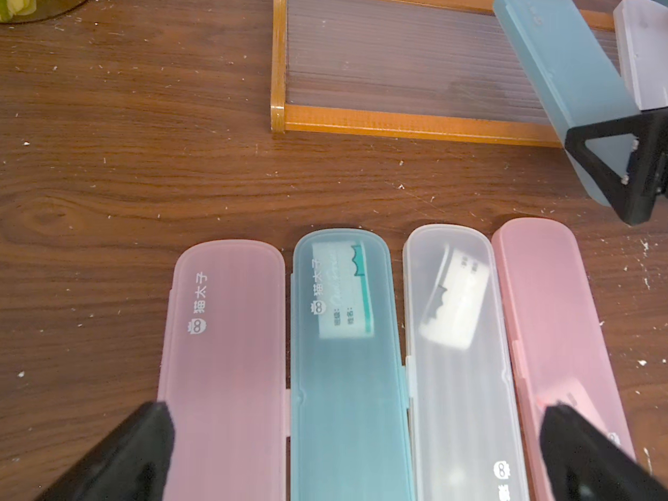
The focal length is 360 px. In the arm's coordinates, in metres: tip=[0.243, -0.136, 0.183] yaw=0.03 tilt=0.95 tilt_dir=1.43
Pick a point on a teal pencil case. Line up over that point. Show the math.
Teal pencil case: at (351, 432)
Going straight down, the gripper lands at: (313, 405)
Error right in the image ≈ 0.025 m
Error up in the image ≈ -0.015 m
Image right, in the arm's axes = (cos(yaw), sin(yaw)) = (cos(0.03), sin(0.03)) = (1.000, 0.030)
Image up, in the arm's axes = (-sin(yaw), cos(yaw)) = (-0.030, 1.000)
Move = error right × image right + error up × image up = 0.025 × (1.000, 0.030) + (-0.015) × (-0.030, 1.000) = (0.025, -0.014) m
Goal = tip + move = (0.243, -0.136) + (0.025, -0.014) = (0.268, -0.150) m
Length of the move = √(0.025² + (-0.014)²) = 0.029 m
Already lined up (within 0.02 m)? 0.029 ≥ 0.02, so no
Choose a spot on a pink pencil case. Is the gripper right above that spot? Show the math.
Pink pencil case: at (222, 365)
Going straight down, the gripper lands at: (313, 405)
Error right in the image ≈ -0.058 m
Error up in the image ≈ 0.021 m
Image right, in the arm's axes = (cos(yaw), sin(yaw)) = (cos(0.03), sin(0.03)) = (1.000, 0.030)
Image up, in the arm's axes = (-sin(yaw), cos(yaw)) = (-0.030, 1.000)
Move = error right × image right + error up × image up = -0.058 × (1.000, 0.030) + 0.021 × (-0.030, 1.000) = (-0.059, 0.019) m
Goal = tip + move = (0.243, -0.136) + (-0.059, 0.019) = (0.184, -0.117) m
Length of the move = √((-0.059)² + 0.019²) = 0.062 m
Lined up (within 0.02 m)? 0.062 ≥ 0.02, so no
